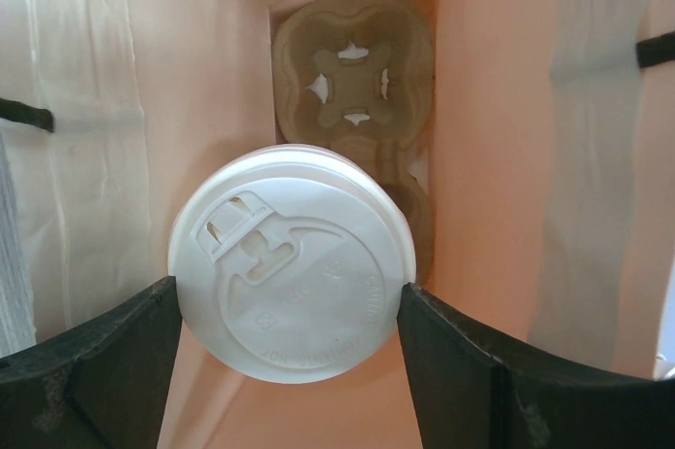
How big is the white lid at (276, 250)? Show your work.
Physical span ≈ 7.6 cm
Endpoints: (206, 180), (376, 350)
Apparent span = √((376 − 206)² + (350 − 180)²) = 240 px
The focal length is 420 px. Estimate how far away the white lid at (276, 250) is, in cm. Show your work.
Distance = focal length × physical span / apparent span = 420 × 7.6 / 240 = 13.3 cm
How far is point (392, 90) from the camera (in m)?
0.22
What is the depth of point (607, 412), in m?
0.05
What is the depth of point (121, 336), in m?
0.10
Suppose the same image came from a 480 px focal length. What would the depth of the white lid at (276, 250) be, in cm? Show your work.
Distance = focal length × physical span / apparent span = 480 × 7.6 / 240 = 15.2 cm
